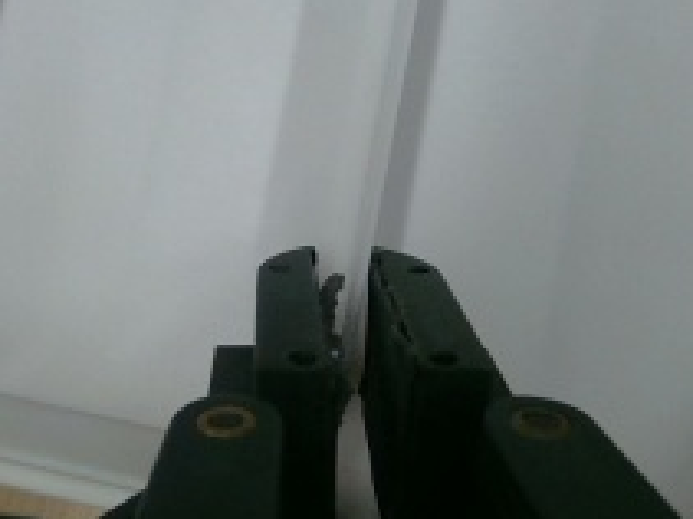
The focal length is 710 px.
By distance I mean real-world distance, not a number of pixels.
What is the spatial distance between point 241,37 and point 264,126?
2.5cm

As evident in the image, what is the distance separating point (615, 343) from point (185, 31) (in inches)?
5.52

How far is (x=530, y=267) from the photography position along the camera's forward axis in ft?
0.63

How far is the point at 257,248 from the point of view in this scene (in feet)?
0.61

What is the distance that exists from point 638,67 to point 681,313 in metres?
0.07

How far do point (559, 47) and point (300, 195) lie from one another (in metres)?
0.08

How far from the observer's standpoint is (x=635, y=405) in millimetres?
190

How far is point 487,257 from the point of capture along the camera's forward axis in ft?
0.63

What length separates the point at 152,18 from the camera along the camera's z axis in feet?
0.62

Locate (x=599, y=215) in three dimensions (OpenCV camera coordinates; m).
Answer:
(0.065, -0.011, 0.194)

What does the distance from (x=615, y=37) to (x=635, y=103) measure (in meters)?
0.02

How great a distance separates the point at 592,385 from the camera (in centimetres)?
19.1

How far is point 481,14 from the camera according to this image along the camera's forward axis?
0.646 feet

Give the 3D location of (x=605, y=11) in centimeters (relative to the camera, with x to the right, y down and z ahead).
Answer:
(6.8, -6.6, 19.7)

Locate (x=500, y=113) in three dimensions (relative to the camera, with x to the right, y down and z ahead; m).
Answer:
(0.040, -0.039, 0.195)

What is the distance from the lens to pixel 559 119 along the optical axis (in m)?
0.20

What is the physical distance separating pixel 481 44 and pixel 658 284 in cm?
7.8

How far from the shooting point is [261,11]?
191mm
